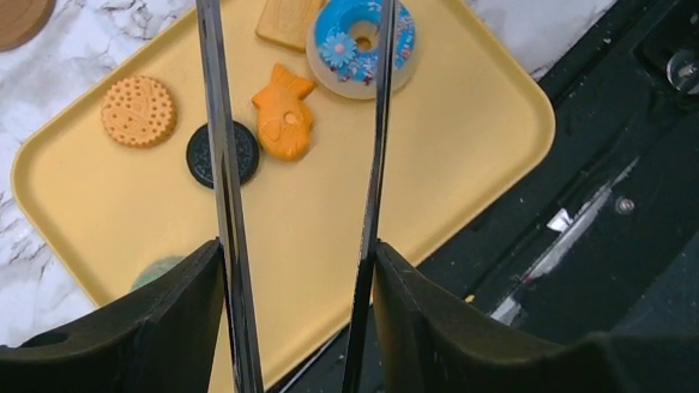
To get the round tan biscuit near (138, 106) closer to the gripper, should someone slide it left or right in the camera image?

Right

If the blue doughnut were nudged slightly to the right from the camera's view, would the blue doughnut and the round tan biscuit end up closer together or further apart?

Further apart

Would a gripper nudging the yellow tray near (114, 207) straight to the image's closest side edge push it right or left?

Left

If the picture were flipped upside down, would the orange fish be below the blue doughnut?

No

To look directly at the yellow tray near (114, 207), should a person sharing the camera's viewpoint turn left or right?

Left

